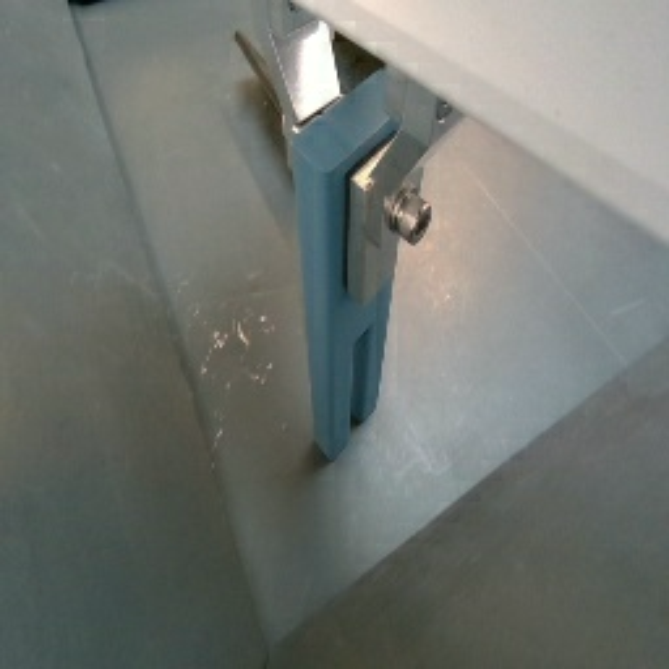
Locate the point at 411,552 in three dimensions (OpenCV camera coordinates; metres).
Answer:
(0.042, 0.082, 0.203)

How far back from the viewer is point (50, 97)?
0.991ft

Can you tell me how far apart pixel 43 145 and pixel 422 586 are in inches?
11.94

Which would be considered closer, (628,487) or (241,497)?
(628,487)

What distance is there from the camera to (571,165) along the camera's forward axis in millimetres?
64

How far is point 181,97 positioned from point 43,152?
136mm

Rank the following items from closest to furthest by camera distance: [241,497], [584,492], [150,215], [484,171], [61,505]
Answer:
[61,505] → [584,492] → [241,497] → [150,215] → [484,171]

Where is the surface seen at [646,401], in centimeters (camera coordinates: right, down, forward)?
(17.3, 2.7, 21.9)

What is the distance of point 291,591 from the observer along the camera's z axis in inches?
8.01

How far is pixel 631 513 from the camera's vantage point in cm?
16.6

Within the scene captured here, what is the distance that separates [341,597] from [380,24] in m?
0.187

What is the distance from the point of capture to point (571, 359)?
26.1cm

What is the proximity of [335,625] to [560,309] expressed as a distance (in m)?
0.213

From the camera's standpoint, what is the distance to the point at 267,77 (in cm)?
32.1

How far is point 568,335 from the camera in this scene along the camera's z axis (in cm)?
26.8

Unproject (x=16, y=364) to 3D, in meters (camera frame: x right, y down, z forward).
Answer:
(-0.135, 0.010, 0.176)

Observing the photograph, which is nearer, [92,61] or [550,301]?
[550,301]

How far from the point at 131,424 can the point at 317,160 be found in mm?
142

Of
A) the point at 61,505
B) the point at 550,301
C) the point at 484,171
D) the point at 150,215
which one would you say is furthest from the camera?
the point at 484,171

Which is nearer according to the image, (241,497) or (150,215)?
(241,497)

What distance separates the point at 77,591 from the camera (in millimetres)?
146

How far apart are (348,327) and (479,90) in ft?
0.345

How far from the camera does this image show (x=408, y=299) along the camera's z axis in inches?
10.95
